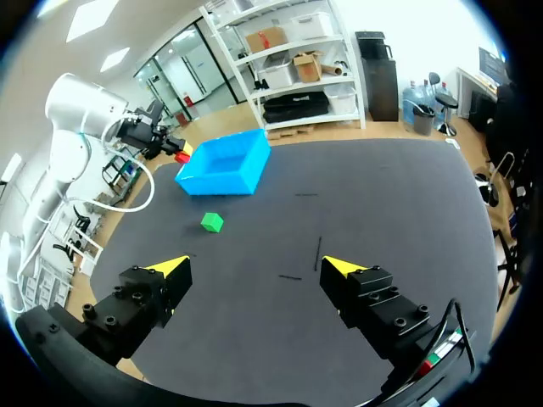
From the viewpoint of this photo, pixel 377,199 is 28 cm away.
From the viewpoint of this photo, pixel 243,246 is 33 cm away.
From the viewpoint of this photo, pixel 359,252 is 23 cm away.
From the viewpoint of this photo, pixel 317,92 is 164 cm away.
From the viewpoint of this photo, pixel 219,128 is 277 cm away.
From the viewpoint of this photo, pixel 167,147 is 35 cm away.
